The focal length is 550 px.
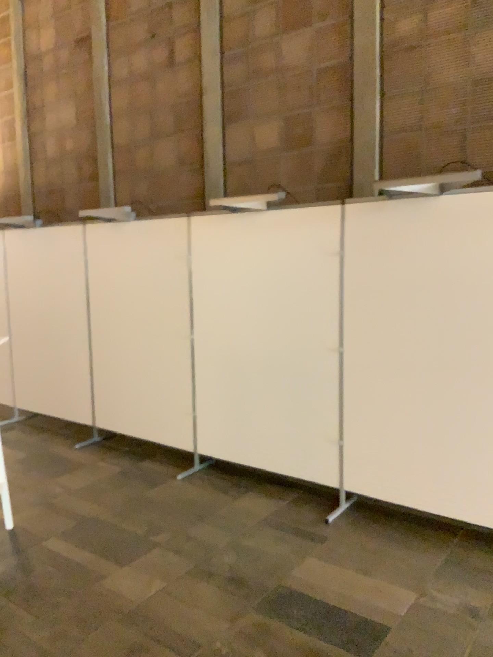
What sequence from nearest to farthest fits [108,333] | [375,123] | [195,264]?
[375,123]
[195,264]
[108,333]

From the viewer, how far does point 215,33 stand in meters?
4.03

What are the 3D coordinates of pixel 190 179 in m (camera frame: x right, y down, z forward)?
(-0.44, -1.11, 4.34)

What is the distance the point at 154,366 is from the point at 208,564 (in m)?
1.86

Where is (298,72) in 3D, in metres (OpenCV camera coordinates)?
(0.35, -1.66, 3.67)

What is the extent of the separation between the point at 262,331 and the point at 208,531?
4.34 feet

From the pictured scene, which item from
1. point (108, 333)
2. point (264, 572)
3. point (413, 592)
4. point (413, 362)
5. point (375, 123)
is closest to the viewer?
point (413, 592)

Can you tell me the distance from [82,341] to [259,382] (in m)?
1.93

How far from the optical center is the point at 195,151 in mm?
4289

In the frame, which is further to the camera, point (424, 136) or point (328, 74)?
point (328, 74)

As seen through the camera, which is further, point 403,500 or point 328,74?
point 328,74

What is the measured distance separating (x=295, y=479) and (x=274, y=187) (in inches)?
80.6

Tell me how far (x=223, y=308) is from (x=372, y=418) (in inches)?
51.0

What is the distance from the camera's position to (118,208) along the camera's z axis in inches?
190

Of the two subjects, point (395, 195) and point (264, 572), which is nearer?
point (264, 572)

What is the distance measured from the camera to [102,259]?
4.67 meters

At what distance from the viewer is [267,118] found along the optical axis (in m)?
3.85

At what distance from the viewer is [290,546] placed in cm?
309

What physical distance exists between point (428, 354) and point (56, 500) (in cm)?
258

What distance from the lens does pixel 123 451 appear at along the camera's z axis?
15.1 feet

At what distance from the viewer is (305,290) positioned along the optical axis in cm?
355

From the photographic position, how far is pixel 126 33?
4.58 meters

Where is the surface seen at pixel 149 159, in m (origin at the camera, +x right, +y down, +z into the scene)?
(-0.80, -1.34, 4.56)
